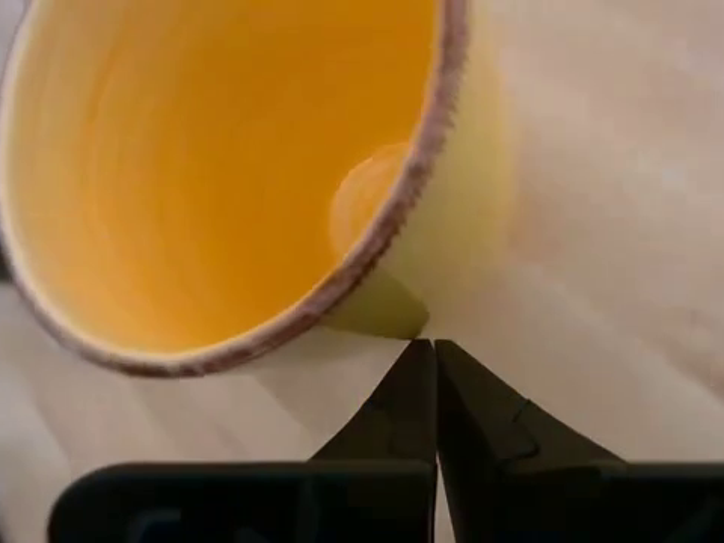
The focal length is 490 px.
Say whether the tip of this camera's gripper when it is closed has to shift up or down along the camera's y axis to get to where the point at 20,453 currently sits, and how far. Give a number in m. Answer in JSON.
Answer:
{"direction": "down", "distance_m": 0.066}

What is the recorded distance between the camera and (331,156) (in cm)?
14.9

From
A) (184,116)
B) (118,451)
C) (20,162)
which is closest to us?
(20,162)

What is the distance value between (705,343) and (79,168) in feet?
0.516

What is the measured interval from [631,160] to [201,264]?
0.124m

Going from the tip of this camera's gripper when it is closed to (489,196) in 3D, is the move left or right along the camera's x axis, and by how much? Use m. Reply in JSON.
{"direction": "right", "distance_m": 0.024}

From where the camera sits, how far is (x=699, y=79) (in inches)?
5.31

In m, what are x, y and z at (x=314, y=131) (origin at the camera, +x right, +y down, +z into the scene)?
(-0.013, -0.040, 0.141)

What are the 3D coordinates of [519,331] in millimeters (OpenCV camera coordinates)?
(48, 18, 147)

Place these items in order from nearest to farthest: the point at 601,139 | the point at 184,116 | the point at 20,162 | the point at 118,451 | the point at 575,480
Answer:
the point at 575,480, the point at 20,162, the point at 184,116, the point at 601,139, the point at 118,451

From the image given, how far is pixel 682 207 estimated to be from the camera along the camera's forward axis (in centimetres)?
13.2

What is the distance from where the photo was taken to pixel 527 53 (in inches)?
6.18

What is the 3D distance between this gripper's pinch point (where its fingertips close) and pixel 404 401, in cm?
3.6

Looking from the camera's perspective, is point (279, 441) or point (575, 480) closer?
point (575, 480)

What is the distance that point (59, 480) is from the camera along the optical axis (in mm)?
224

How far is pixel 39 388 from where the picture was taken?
238mm

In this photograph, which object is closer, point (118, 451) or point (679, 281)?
point (679, 281)

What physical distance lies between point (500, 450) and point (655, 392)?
0.092 meters

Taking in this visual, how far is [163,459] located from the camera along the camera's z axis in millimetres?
199

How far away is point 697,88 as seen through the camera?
13.5 cm

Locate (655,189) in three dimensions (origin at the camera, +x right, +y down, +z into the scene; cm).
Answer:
(8.5, -2.4, 13.6)

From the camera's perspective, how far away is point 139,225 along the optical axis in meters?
0.112

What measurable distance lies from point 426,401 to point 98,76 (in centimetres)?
9.2

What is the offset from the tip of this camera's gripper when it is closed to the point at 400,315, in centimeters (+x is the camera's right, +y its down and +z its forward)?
(-0.5, -0.5, 5.0)

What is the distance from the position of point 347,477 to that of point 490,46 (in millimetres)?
162

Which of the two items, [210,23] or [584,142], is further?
[584,142]

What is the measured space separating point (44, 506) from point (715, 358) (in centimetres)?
27.0
